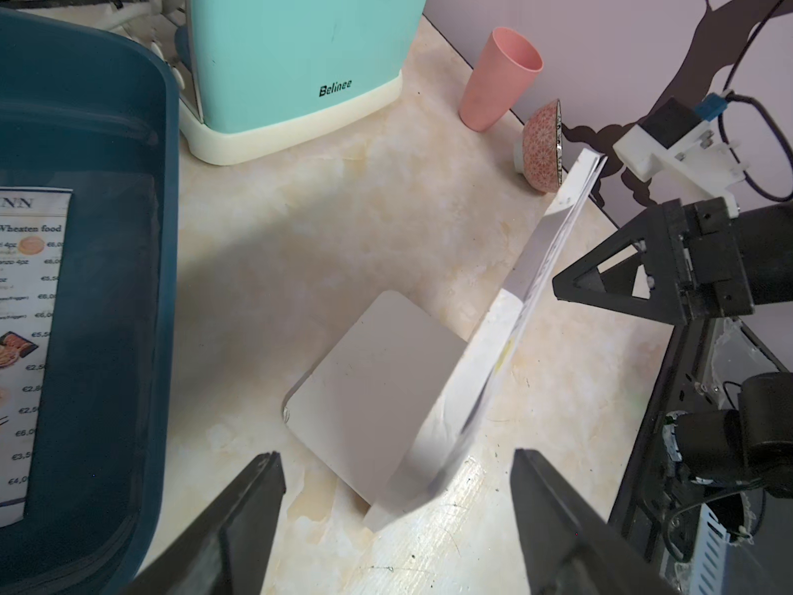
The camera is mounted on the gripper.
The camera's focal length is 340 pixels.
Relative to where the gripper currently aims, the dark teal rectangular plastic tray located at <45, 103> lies 261 millimeters left and 87 millimeters up.
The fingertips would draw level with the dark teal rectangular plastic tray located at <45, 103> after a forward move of 219 millimeters.
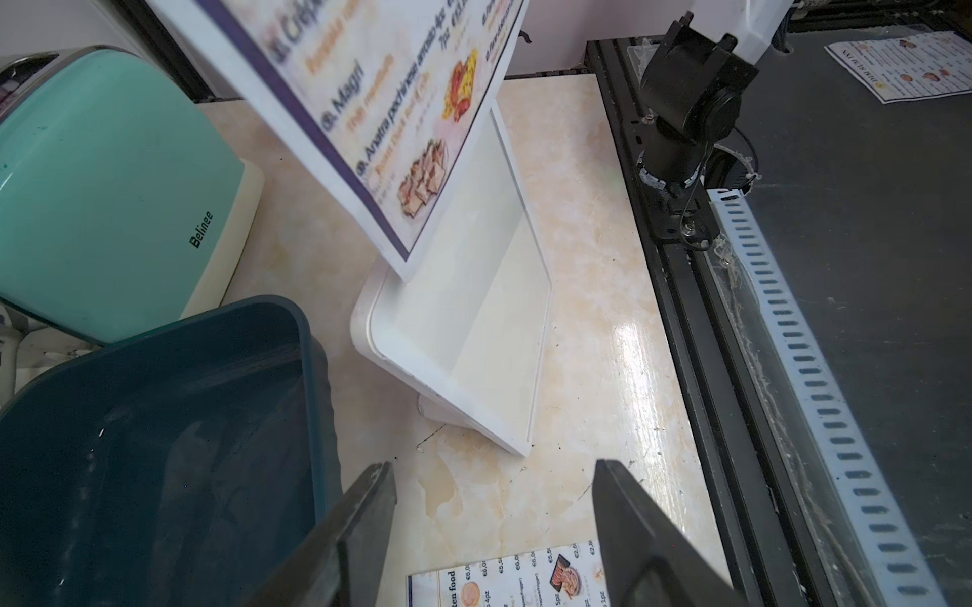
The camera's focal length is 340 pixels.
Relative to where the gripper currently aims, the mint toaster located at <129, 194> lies 319 millimeters left and 24 millimeters up.
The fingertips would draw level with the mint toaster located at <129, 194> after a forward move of 243 millimeters.
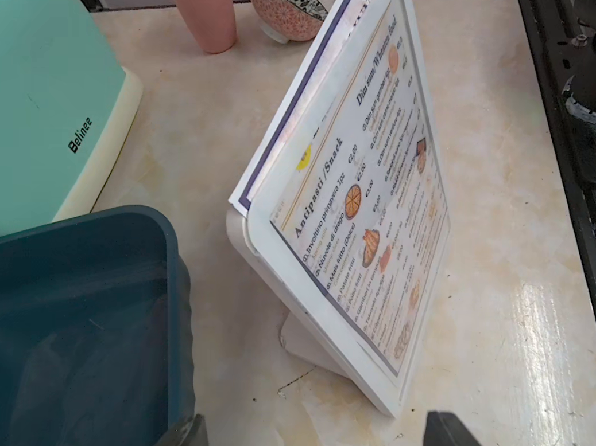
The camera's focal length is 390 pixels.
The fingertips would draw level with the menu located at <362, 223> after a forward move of 112 millimeters.
